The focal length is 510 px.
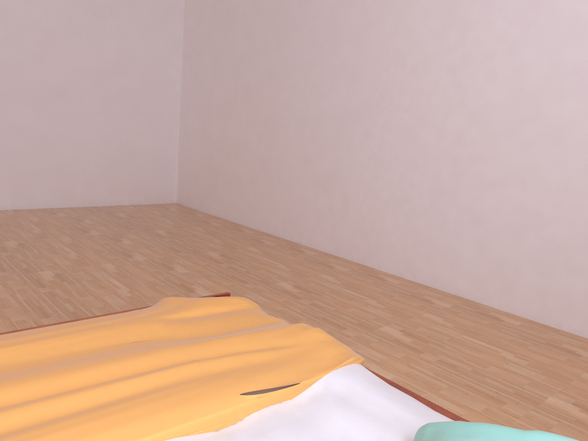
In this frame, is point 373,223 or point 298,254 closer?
point 373,223

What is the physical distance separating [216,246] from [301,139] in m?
1.11

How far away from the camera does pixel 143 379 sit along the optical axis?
3.88 feet

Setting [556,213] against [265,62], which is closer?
[556,213]

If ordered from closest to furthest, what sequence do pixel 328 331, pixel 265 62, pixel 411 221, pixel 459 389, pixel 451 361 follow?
1. pixel 459 389
2. pixel 451 361
3. pixel 328 331
4. pixel 411 221
5. pixel 265 62

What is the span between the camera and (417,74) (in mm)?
3315

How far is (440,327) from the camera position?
8.61 ft

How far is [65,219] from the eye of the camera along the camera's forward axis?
4477mm

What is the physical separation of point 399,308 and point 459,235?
0.66 metres

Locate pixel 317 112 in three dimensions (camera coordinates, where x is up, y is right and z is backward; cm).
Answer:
(85, 18, -403)

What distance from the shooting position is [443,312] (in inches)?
113

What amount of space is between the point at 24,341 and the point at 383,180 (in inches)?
105

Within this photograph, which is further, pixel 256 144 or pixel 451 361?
pixel 256 144

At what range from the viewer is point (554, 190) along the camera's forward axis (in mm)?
2722

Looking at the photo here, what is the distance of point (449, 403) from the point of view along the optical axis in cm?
187

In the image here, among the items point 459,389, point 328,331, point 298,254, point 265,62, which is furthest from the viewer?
point 265,62

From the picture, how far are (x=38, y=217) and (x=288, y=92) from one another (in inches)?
95.5

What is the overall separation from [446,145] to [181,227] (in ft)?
7.96

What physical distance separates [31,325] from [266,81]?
2947 mm

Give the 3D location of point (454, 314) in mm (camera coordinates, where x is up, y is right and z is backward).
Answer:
(-526, 893, -2834)

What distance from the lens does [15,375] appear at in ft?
3.85

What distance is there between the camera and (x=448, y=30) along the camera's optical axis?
10.3ft

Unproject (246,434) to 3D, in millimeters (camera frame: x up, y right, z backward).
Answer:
(-453, -101, -1077)
